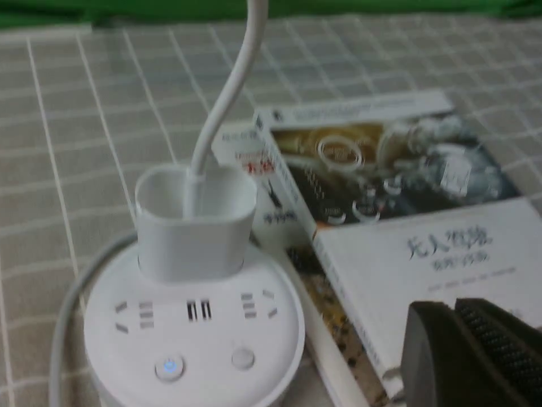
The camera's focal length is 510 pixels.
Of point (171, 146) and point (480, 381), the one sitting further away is point (171, 146).
